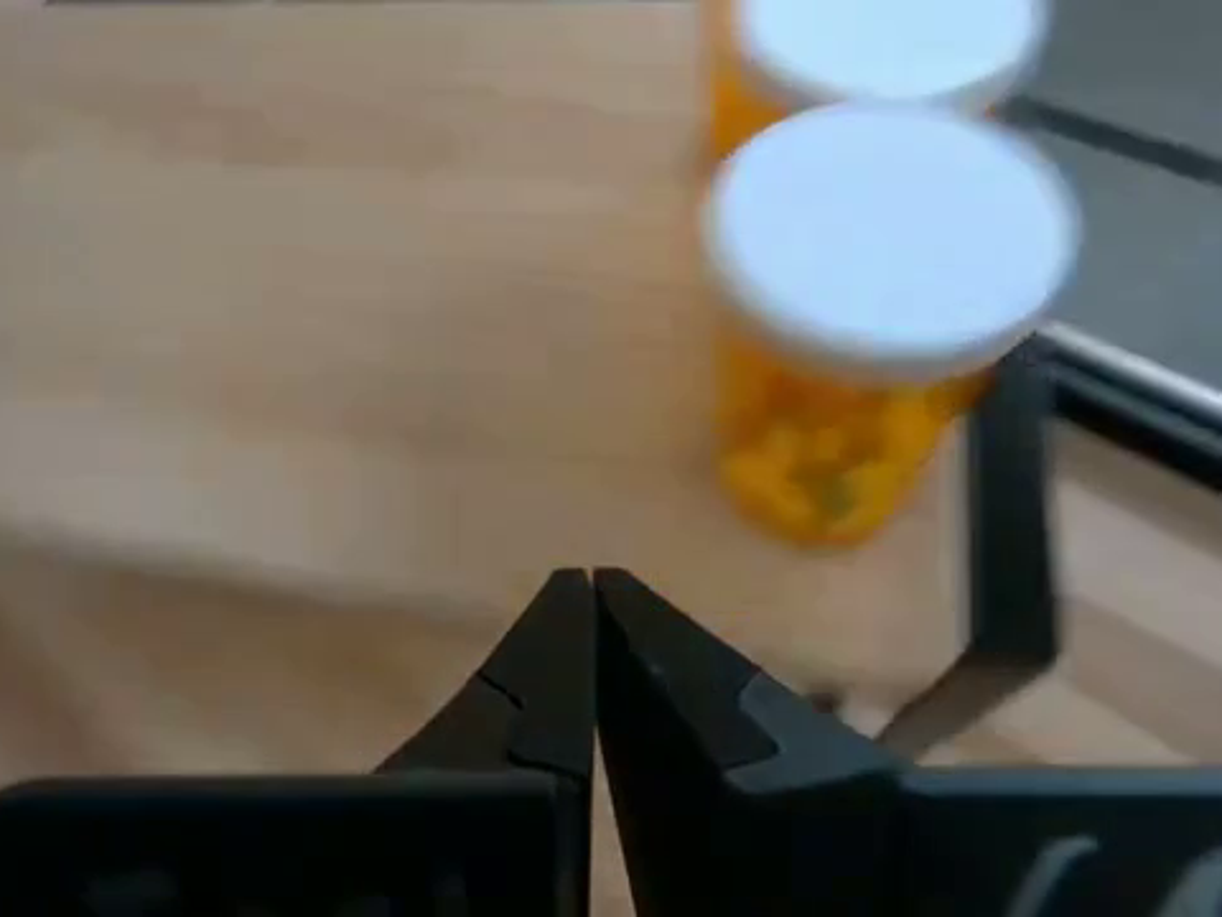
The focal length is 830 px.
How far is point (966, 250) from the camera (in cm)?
10.6
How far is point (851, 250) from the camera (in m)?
0.108
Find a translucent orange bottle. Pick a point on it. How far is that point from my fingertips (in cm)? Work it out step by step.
Where the fingertips would meet: pixel (602, 599), depth ~ 10.9 cm
Translucent orange bottle: pixel (889, 212), depth ~ 11.0 cm
Ahead = object depth - fingertip depth = 11.0 - 10.9 = 0.1 cm
Right of the fingertips ~ 3.9 cm
Down from the fingertips ~ -5.1 cm
Straight-line distance = sqrt(ahead**2 + right**2 + down**2) = sqrt(0.1**2 + 3.9**2 + (-5.1)**2) = 6.4 cm
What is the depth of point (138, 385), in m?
0.200
